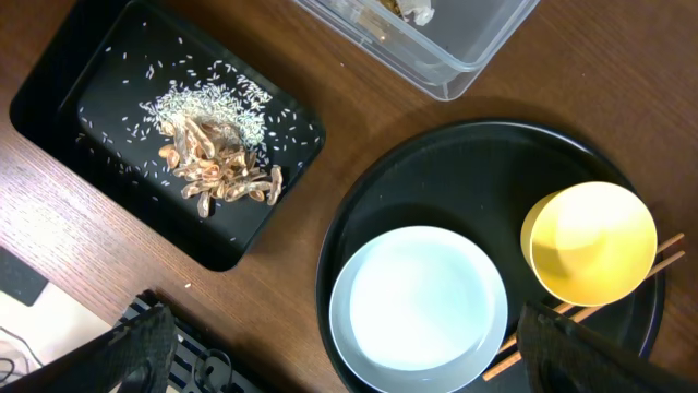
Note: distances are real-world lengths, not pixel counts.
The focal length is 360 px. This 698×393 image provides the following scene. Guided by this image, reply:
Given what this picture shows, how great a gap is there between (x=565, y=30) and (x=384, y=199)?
0.263 metres

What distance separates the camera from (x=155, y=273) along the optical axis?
0.394m

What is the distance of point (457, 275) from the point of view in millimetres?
385

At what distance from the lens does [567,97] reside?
37.6 centimetres

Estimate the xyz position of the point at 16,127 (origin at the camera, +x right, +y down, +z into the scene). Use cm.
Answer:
(-33.3, -7.0, 34.9)

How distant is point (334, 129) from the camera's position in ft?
1.249

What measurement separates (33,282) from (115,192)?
147mm

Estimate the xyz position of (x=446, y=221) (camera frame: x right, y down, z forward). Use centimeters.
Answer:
(10.4, 2.5, 38.4)

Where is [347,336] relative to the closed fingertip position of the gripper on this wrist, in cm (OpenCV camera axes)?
(-0.3, 11.8, 29.0)

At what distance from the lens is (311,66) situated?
376 mm

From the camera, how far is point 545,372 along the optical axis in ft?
0.274

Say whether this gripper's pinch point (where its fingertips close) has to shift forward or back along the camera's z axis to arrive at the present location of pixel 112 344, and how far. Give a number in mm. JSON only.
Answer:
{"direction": "back", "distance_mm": 24}

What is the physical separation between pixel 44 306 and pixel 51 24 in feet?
1.017

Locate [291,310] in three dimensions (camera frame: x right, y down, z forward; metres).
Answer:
(-0.066, 0.126, 0.395)

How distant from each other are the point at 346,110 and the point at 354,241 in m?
0.141

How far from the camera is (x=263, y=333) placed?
397mm

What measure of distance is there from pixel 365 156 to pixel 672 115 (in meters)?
0.332

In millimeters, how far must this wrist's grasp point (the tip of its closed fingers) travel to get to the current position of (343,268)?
295

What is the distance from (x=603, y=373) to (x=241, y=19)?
41.3 cm

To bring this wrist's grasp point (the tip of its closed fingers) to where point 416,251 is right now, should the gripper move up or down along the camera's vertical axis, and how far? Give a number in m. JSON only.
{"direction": "down", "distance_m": 0.025}

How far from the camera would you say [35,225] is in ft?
1.281

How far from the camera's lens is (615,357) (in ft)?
0.210
